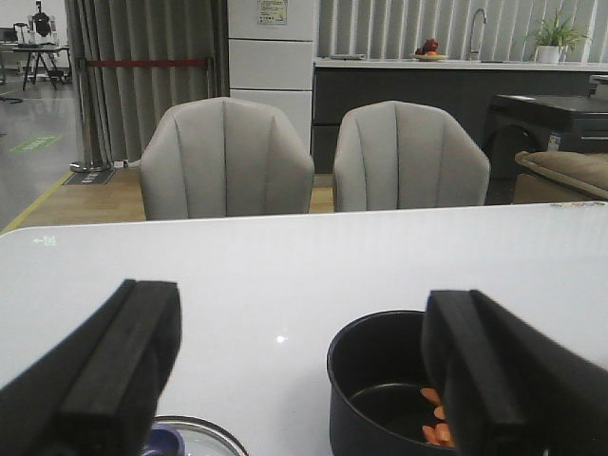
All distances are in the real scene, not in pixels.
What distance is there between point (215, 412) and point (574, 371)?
1.393 feet

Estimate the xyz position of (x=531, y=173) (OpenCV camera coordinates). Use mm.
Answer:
(843, -124, 1744)

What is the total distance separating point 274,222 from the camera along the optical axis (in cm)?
88.8

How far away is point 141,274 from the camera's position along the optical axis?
0.688m

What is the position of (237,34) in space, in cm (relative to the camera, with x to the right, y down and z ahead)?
(-39.8, -101.2, 275.2)

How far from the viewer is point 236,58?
280.0 cm

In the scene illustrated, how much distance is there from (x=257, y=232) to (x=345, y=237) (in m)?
0.158

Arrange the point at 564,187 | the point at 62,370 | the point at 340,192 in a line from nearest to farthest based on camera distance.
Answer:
the point at 62,370
the point at 340,192
the point at 564,187

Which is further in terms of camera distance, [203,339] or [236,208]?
[236,208]

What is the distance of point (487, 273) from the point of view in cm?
72.3

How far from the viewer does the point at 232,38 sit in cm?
275.9

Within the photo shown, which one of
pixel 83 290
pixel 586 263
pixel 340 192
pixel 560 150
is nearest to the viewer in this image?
pixel 83 290

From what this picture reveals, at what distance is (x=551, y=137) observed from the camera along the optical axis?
6.077 feet

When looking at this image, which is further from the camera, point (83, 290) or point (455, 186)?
point (455, 186)

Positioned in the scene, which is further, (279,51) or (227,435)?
(279,51)

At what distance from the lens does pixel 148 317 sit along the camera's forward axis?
0.303 feet

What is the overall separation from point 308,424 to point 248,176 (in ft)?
3.103

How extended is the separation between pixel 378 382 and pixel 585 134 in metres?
1.708

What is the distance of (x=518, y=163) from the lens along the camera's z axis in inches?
70.92

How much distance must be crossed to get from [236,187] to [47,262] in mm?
659

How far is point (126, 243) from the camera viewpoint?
2.558 ft

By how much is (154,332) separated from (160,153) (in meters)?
1.160

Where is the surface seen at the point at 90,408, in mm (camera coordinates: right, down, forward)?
(-32, 31, 71)
